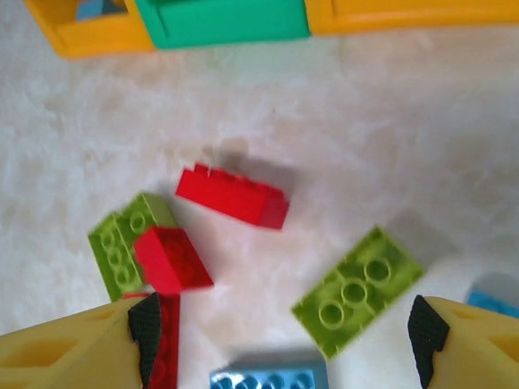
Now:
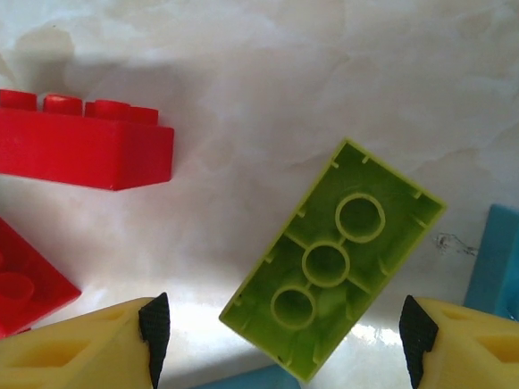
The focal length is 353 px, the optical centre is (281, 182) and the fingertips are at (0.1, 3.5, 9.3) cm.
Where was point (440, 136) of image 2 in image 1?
[442, 237]
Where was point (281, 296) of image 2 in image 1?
[326, 307]
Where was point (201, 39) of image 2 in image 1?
[315, 158]
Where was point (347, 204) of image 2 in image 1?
[371, 262]
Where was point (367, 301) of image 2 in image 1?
[372, 320]
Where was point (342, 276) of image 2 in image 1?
[362, 302]
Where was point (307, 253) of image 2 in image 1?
[344, 284]
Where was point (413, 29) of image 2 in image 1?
[434, 174]
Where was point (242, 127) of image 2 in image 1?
[327, 209]
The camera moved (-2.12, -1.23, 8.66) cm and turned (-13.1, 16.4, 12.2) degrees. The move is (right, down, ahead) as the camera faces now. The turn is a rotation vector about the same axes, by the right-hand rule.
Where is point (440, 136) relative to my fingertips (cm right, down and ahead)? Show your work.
Same point in image 1: (442, 237)
Lens distortion: small
Corrected for the turn = (442, 237) rotated by (13.1, -16.4, -12.2) degrees = (331, 133)
Shift in x = 331 - 440 = -109 px
Pixels from centre = 331 - 281 = 50 px
Depth = (focal length * move right - pixels from centre * move ahead) / shift = (353 * (-2.12) - 50 * 8.66) / (-109) = (-748.36 - 433) / (-109) = -1181.36 / (-109) = 10.8 cm
Right of the camera = (x - centre x) * depth / focal length = (440 - 281) * 10.8 / 353 = 4.9 cm
Down from the camera = (y - centre y) * depth / focal length = (136 - 182) * 10.8 / 353 = -1.4 cm
From the fingertips = (right, down, depth) - fingertips = (4.9, -1.4, 10.8) - (0.1, 3.5, 9.3) = (4.8, -4.9, 1.5) cm
Between the fingers? no
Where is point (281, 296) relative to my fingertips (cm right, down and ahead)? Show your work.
Same point in image 1: (326, 307)
Lens distortion: small
Corrected for the turn = (326, 307) rotated by (13.1, -16.4, -12.2) degrees = (241, 220)
Shift in y = 220 - 296 = -76 px
Pixels from centre = 220 - 182 = 38 px
Depth = (focal length * move down - pixels from centre * move ahead) / shift = (353 * (-1.23) - 38 * 8.66) / (-76) = (-434.19 - 329.08) / (-76) = -763.27 / (-76) = 10.0 cm
Right of the camera = (x - centre x) * depth / focal length = (281 - 281) * 10.0 / 353 = 0.0 cm
Down from the camera = (y - centre y) * depth / focal length = (296 - 182) * 10.0 / 353 = 3.2 cm
From the fingertips = (right, down, depth) - fingertips = (0.0, 3.2, 10.0) - (0.1, 3.5, 9.3) = (-0.1, -0.3, 0.7) cm
Between the fingers? maybe
